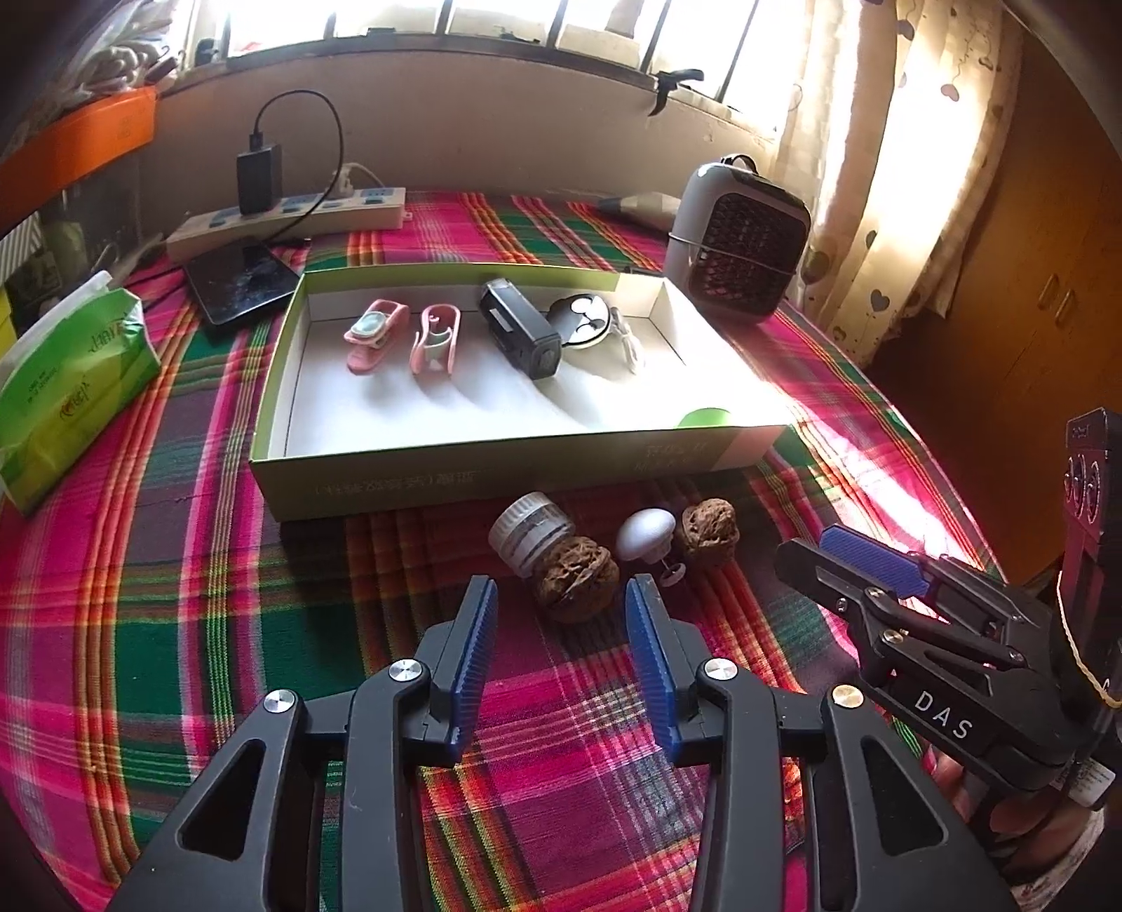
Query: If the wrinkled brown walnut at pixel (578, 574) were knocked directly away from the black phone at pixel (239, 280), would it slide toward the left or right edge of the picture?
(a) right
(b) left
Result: a
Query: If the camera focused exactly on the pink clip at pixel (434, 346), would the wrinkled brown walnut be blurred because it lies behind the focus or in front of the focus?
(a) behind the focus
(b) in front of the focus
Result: b
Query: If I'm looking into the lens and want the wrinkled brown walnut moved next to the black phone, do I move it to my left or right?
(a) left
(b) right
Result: b
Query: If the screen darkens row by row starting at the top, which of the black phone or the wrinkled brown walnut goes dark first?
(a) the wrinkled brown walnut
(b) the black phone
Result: b
